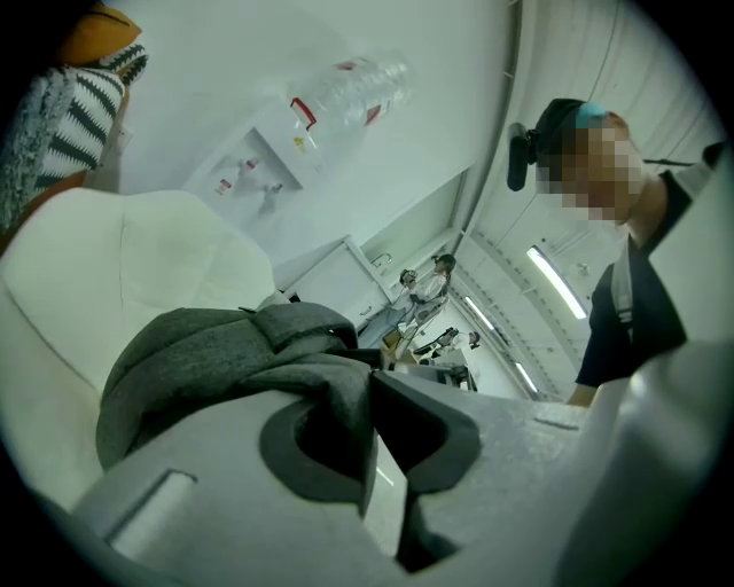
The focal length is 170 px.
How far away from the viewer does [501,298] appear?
126.81 inches

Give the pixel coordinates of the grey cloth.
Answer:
(218, 355)

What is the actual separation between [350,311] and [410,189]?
3.571 ft

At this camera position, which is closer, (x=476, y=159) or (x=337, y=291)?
(x=337, y=291)

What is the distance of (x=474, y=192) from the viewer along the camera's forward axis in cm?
194.2

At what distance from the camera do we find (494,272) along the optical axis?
2.929 meters

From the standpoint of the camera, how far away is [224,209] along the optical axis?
1.328ft

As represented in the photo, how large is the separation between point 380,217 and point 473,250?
107.03 inches

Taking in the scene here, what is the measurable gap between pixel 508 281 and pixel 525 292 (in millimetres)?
459

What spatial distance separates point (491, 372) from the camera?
387.0 cm

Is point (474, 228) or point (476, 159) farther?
point (474, 228)

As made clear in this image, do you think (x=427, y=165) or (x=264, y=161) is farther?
(x=427, y=165)

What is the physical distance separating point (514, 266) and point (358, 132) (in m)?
3.151

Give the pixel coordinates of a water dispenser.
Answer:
(265,172)

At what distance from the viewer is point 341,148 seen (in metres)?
0.723

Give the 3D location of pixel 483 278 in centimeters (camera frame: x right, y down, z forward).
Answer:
(259.7, -25.8, 342.2)

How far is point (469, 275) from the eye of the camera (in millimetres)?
3909

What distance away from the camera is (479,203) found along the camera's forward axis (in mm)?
2082

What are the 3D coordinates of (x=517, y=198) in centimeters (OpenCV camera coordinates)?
(192.3, -115.7, 163.3)
